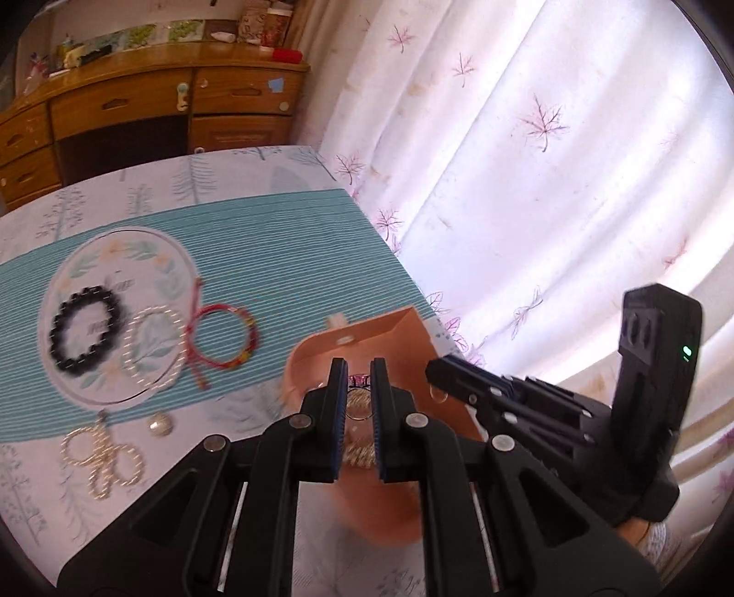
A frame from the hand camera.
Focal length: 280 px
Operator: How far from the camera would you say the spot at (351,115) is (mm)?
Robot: About 552 millimeters.
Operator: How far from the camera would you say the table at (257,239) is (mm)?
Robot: About 298 millimeters.
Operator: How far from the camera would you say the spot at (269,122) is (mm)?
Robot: About 768 millimeters.
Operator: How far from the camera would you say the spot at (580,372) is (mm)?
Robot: About 246 millimeters.
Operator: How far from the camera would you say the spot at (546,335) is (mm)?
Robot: About 299 millimeters.
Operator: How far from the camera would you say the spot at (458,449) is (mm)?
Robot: About 64 millimeters.
